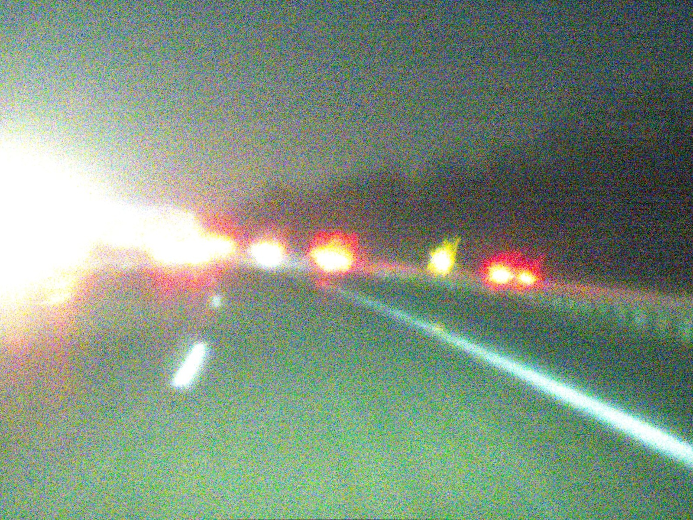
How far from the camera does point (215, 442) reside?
36.7ft

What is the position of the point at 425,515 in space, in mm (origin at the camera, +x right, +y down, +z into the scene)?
(434, 1396, 8185)

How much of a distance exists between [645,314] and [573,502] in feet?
59.4

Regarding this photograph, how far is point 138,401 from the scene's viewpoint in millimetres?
13756

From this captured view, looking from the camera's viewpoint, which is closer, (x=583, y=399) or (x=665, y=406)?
(x=665, y=406)

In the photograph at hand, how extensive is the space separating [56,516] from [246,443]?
312 cm

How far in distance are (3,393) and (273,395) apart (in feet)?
8.36

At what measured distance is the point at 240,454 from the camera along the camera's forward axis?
10487 mm

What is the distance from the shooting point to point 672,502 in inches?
343

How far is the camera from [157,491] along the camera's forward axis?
29.3 feet

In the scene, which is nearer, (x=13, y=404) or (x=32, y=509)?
(x=32, y=509)

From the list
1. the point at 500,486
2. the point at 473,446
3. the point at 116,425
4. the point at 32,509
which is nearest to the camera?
the point at 32,509

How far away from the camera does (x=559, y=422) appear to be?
41.1ft

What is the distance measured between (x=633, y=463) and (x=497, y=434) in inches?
73.1

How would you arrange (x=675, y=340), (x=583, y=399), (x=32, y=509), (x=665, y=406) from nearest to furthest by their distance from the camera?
(x=32, y=509), (x=665, y=406), (x=583, y=399), (x=675, y=340)

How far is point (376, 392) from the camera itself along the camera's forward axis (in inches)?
582

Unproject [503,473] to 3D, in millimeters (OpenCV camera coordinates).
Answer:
(1027, 1382, 9700)

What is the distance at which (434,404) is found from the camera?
13.4m

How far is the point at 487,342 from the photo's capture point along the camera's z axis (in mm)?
21857

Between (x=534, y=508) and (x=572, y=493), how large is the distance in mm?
682

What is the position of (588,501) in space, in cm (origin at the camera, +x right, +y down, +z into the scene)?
(142, 140, 872)

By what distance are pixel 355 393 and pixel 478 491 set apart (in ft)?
17.7
